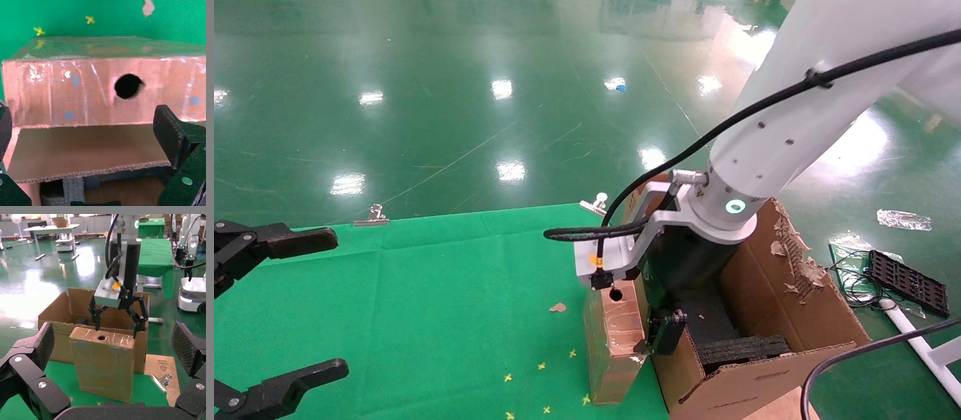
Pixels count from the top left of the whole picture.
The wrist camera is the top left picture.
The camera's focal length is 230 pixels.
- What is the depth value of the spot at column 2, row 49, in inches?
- Roughly 14.0 in
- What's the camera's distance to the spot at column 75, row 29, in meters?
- Roughly 0.364 m
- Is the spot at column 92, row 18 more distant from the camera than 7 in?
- Yes
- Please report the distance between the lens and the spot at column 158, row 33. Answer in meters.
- Roughly 0.384 m
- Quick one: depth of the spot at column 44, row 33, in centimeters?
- Roughly 35.8 cm
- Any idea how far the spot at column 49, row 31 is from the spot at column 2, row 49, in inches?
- Roughly 3.4 in
